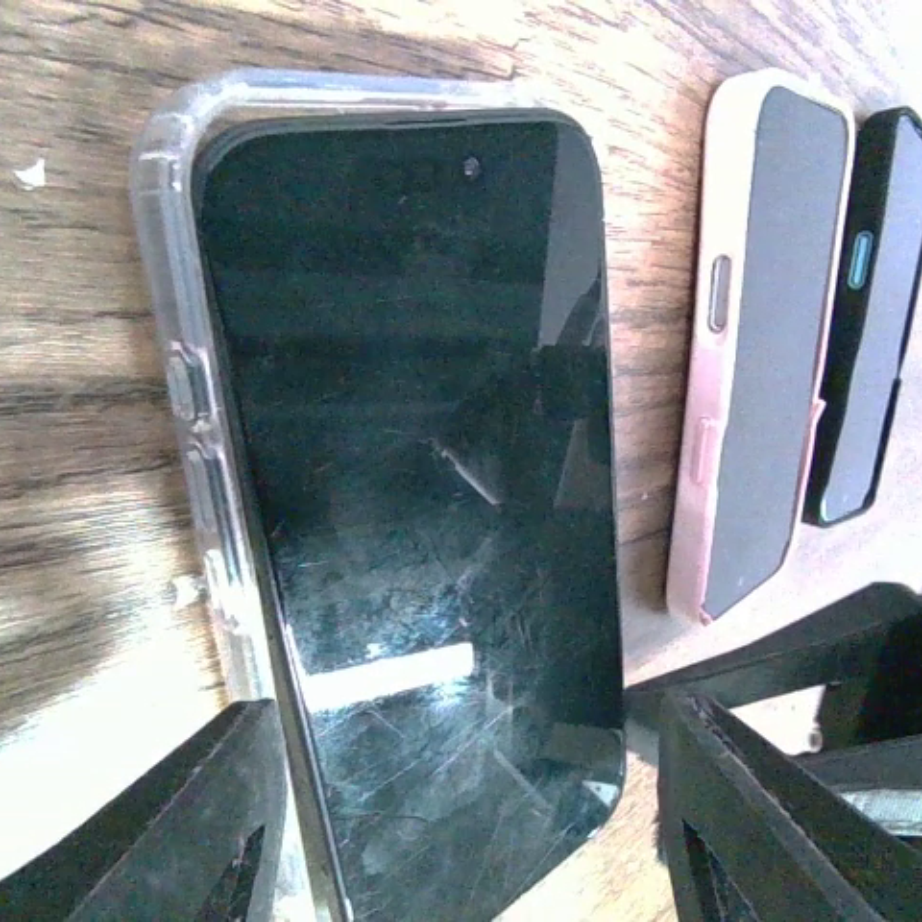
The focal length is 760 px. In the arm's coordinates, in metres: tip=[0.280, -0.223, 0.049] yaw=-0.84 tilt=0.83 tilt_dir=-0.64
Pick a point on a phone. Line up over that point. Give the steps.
Phone: at (776, 145)
Where the gripper would land: (346, 670)
Error right in the image ≈ 0.146 m
Error up in the image ≈ 0.084 m
Image right, in the arm's axes = (cos(yaw), sin(yaw)) = (cos(-0.84), sin(-0.84)) = (0.667, -0.745)
Image up, in the arm's axes = (-sin(yaw), cos(yaw)) = (0.745, 0.667)
Move = error right × image right + error up × image up = 0.146 × (0.667, -0.745) + 0.084 × (0.745, 0.667) = (0.160, -0.053) m
Target = tip + move = (0.280, -0.223) + (0.160, -0.053) = (0.440, -0.276) m
Distance to move = √(0.160² + (-0.053)²) = 0.169 m
Lined up to begin with (within 0.02 m)? 0.169 ≥ 0.02, so no
